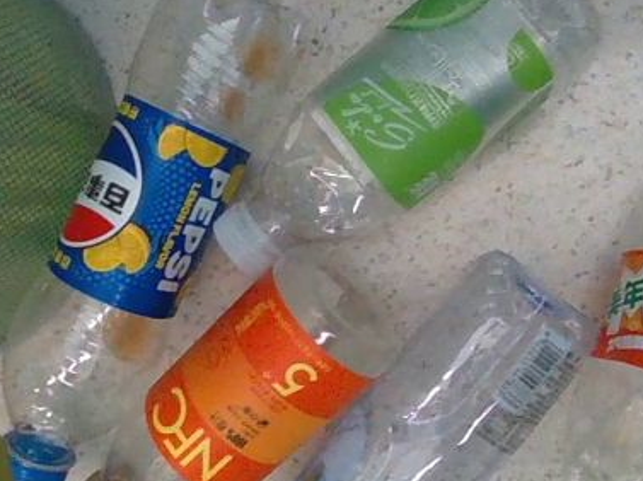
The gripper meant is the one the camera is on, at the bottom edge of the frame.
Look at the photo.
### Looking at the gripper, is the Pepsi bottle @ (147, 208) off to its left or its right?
left

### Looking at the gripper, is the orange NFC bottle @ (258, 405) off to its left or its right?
left

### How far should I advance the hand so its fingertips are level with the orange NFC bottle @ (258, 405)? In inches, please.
4.4 in

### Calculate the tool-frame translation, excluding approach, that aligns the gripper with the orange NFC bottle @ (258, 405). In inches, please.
1.0 in left; 3.6 in down

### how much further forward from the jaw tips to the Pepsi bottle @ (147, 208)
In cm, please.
16.1 cm

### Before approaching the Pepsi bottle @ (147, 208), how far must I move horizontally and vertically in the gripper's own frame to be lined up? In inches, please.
2.8 in left; 1.5 in down

